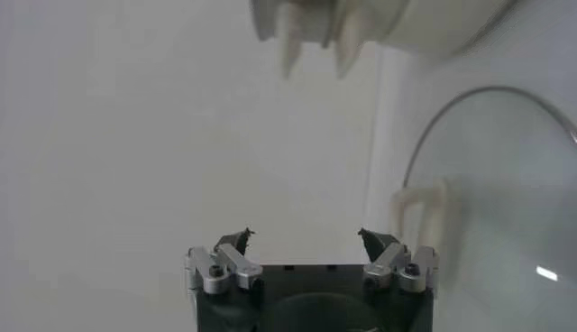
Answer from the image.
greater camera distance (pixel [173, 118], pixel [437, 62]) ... pixel [173, 118]
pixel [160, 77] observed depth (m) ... 0.590
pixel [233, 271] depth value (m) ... 0.160
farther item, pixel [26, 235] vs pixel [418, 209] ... pixel [26, 235]
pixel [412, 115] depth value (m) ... 0.423
